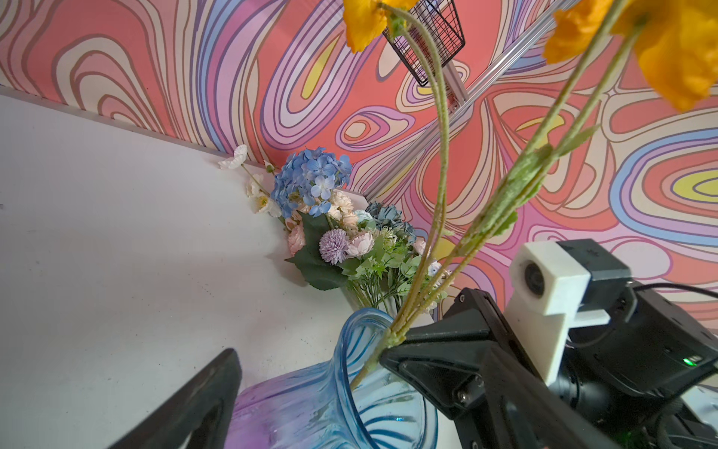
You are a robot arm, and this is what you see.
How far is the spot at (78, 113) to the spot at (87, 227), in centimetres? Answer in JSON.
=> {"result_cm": 20.9}
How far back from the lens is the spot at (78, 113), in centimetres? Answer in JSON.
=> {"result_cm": 37.7}
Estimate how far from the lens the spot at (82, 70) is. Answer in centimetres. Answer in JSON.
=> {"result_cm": 35.9}
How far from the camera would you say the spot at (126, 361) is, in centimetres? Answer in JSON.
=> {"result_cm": 25.0}
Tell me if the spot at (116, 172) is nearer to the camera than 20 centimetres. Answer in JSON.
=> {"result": false}
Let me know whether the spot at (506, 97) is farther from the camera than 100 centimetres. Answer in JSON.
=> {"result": false}
